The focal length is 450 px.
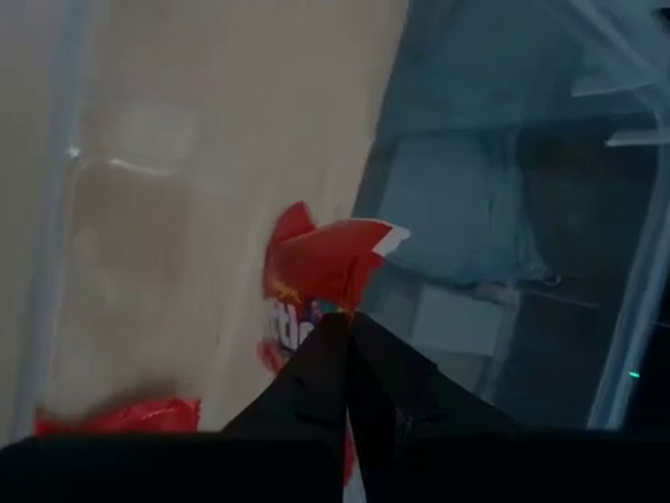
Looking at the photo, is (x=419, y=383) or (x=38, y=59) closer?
(x=419, y=383)

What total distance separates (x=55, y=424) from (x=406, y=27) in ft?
0.896

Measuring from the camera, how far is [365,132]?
0.263 m

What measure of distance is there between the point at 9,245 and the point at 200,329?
0.092 m

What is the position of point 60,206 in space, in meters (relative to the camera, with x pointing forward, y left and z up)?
(0.168, 0.108, 0.018)

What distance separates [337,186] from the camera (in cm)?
25.8

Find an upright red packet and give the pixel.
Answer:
[321, 273]

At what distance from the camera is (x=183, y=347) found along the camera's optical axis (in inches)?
8.49

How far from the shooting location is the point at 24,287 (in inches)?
6.50

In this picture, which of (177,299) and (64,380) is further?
(177,299)

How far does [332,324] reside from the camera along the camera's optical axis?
0.316 ft

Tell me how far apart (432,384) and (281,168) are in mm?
178

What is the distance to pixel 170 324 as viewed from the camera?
20.9 centimetres

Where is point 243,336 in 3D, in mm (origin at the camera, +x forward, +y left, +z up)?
(238, 49, -45)

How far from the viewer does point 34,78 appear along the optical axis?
0.504 feet

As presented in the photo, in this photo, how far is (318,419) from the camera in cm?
5.9

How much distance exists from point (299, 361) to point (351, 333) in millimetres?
18

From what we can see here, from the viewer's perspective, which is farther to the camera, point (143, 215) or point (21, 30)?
point (143, 215)
